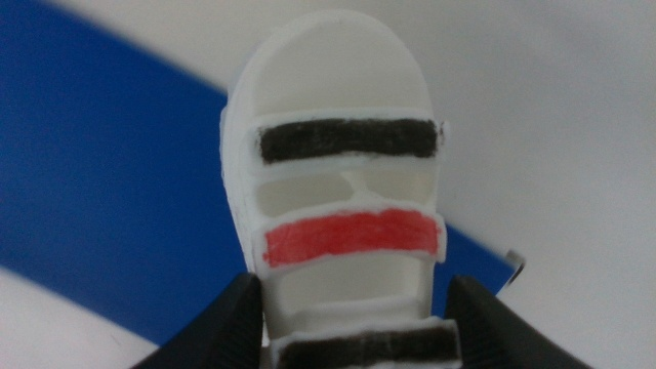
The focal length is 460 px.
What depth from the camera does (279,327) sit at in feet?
0.339

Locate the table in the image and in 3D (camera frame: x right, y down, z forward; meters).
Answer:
(554, 123), at (0.082, -0.022, 0.168)

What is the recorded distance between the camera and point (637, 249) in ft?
0.599

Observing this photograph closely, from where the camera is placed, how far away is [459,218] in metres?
0.180

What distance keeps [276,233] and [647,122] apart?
147 millimetres

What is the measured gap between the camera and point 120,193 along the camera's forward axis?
0.563 feet

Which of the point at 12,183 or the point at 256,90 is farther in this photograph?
the point at 12,183

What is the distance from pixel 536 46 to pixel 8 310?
22.7cm

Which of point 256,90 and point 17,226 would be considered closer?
point 256,90

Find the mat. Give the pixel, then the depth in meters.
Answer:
(104, 206), 0.173 meters

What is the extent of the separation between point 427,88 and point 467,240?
6.1cm

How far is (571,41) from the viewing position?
16.0 cm

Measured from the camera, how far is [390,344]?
0.092m

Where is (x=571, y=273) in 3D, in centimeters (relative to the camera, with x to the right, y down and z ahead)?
(9.7, 3.6, 18.6)

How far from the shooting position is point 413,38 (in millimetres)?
161

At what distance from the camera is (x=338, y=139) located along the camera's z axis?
98 millimetres

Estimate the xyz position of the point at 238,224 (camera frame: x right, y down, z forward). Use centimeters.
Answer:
(-3.4, 1.5, 17.3)

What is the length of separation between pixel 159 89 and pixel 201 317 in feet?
0.326

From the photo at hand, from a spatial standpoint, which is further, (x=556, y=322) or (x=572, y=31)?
(x=556, y=322)

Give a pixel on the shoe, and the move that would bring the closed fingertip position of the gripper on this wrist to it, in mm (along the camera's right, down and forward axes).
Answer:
[338, 206], offset (-4, -27, -20)
